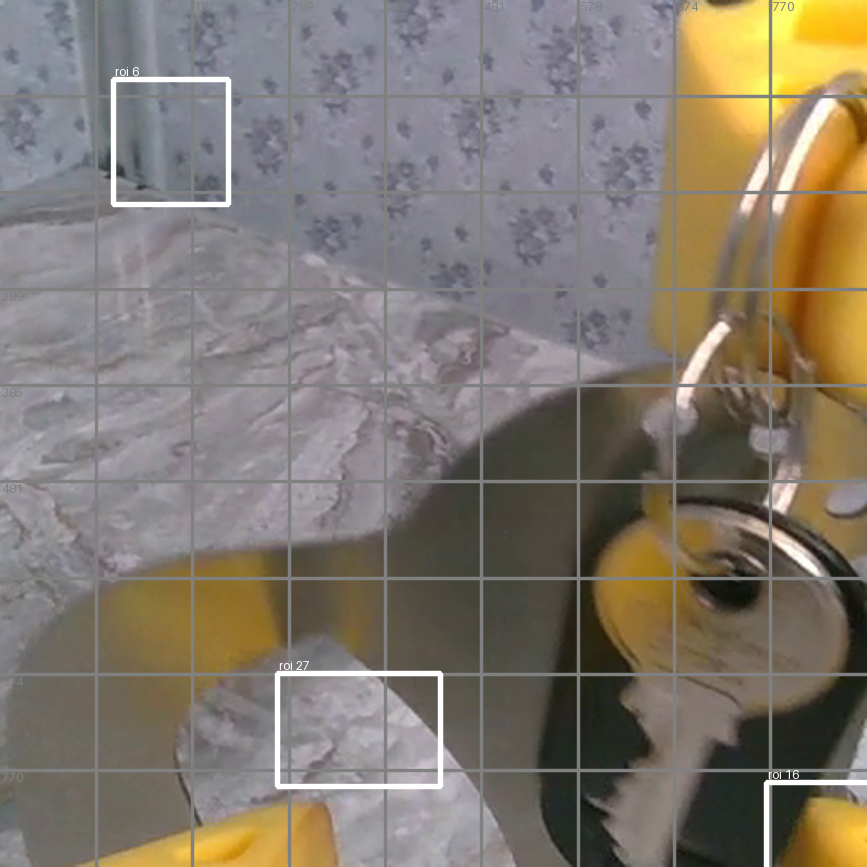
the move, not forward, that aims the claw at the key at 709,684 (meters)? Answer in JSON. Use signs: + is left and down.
{"left_m": -0.013, "down_m": -0.020}
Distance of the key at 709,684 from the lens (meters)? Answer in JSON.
{"estimate_m": 0.085}
